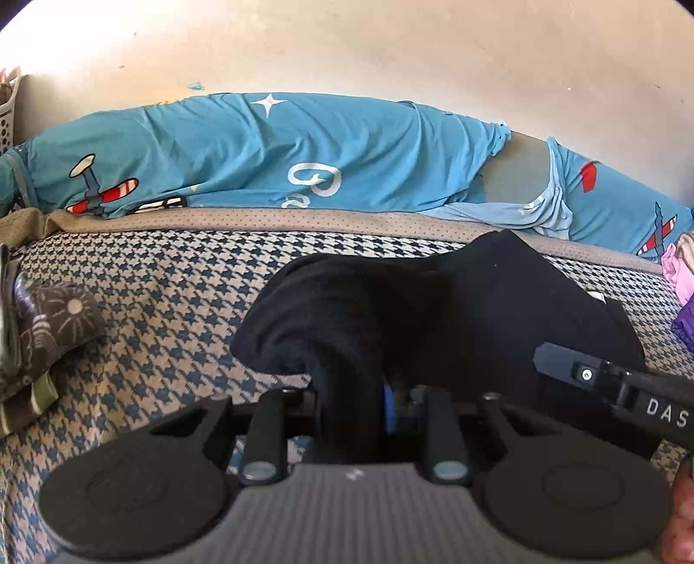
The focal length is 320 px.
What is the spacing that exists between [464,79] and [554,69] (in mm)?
194

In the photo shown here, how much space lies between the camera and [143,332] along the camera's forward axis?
264mm

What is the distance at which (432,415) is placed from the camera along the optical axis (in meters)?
0.08

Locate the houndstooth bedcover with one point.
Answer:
(173, 312)

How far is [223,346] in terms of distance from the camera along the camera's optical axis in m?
0.27

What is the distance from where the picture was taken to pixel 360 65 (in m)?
0.40

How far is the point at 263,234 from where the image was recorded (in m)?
0.41

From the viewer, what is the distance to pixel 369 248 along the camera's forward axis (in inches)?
15.62

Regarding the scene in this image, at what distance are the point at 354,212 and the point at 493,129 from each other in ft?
0.84

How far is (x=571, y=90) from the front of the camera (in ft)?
1.33

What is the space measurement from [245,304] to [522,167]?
1.457 feet

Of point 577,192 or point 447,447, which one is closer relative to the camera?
point 447,447

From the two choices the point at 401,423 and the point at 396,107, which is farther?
the point at 396,107

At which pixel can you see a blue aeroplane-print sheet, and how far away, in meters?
(260, 147), 0.383 meters

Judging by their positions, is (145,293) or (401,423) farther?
(145,293)

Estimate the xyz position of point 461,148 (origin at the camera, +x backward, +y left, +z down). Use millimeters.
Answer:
(-413, -155, -218)

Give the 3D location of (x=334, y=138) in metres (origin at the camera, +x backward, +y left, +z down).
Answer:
(-0.398, 0.027, -0.216)

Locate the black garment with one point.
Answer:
[434,303]

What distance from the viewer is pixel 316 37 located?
1.216 feet

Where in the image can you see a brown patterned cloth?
[47,329]

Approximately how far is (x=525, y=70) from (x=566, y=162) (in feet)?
0.58
